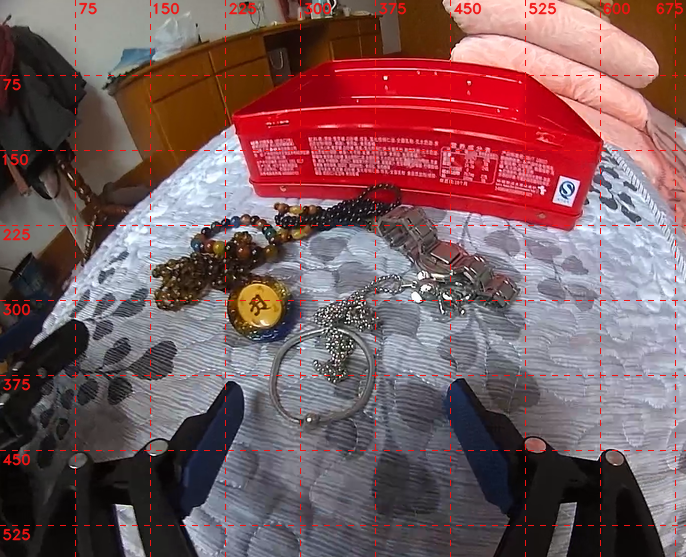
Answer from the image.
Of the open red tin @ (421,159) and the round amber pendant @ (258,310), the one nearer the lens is the round amber pendant.
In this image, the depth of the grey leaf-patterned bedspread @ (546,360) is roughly 0.115 metres.
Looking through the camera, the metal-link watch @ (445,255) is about 0.153 metres away.
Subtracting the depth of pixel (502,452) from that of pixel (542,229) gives 0.110 metres.
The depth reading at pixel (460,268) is 0.145 metres.
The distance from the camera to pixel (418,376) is 0.122 metres.
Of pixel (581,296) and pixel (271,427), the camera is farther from pixel (581,296).
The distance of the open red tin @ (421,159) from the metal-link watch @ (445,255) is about 0.063 metres.
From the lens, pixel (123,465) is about 0.057 metres away.
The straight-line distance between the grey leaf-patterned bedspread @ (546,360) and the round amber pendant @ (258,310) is 0.140 metres.
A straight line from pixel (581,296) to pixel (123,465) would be 0.213 metres long.
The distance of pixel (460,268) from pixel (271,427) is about 0.114 metres.
